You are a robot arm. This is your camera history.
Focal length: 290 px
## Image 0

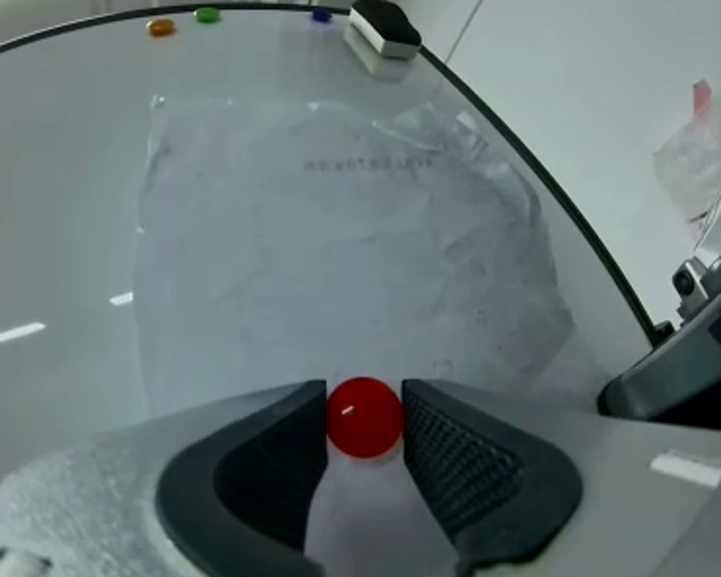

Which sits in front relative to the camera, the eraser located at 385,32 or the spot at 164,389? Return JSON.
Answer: {"estimate": "spot at 164,389"}
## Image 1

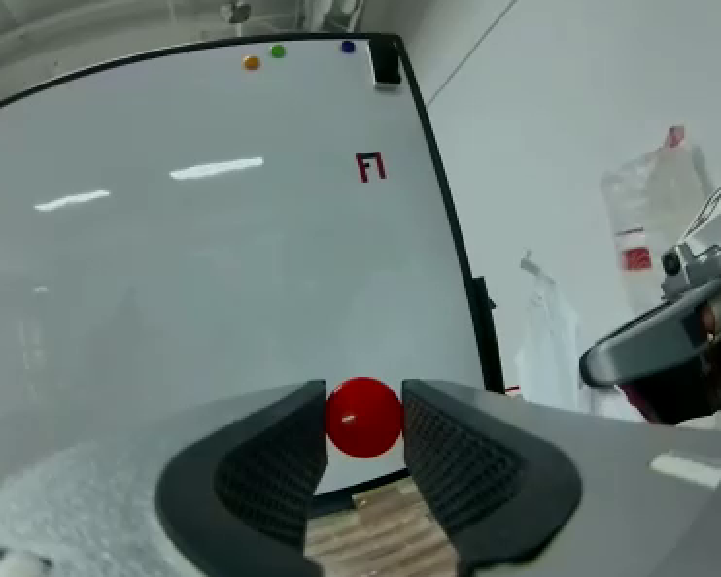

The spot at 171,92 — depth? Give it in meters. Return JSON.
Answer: {"estimate_m": 0.424}
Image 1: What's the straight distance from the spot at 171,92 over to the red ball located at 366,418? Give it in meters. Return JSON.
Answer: {"estimate_m": 0.633}
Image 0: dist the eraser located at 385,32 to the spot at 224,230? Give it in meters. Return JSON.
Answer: {"estimate_m": 0.296}
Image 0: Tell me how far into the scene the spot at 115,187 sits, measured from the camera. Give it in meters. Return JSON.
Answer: {"estimate_m": 0.141}
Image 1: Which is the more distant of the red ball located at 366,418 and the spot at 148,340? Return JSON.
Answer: {"estimate": "spot at 148,340"}
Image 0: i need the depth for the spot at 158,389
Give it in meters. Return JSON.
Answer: {"estimate_m": 0.116}
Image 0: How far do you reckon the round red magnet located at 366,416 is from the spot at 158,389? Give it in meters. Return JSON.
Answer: {"estimate_m": 0.092}
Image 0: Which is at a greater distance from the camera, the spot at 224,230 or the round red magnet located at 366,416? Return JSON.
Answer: {"estimate": "spot at 224,230"}
